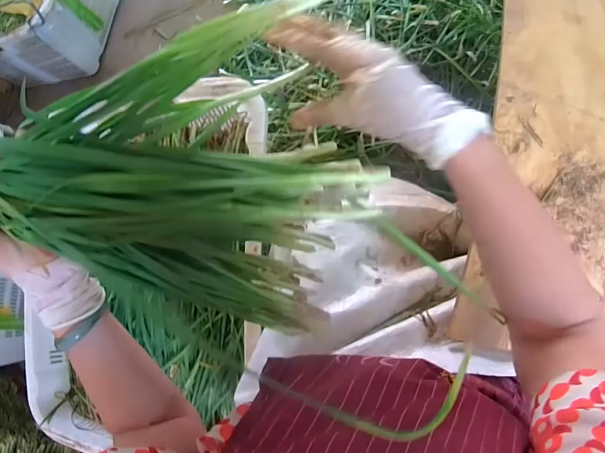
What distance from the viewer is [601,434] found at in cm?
15.6

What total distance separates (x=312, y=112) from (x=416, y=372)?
21.4 cm

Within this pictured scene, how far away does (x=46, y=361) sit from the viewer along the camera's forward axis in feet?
2.008

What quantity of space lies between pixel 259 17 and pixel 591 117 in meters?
0.442

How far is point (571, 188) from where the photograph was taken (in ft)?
1.267

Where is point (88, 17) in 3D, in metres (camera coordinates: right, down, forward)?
(-0.632, -0.577, 0.904)

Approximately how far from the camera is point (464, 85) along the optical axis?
714 millimetres

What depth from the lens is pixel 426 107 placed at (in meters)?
0.241

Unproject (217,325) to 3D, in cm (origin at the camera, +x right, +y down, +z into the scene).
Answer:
(-14.4, 17.1, 65.2)

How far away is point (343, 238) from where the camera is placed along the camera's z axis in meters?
0.469

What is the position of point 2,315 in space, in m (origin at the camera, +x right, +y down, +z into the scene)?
(-0.757, 0.259, 0.777)

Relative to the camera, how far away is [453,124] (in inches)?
9.45

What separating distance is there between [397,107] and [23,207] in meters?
0.256

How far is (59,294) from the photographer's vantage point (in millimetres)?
269

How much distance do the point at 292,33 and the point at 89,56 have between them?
994 millimetres

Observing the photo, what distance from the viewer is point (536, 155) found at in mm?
398
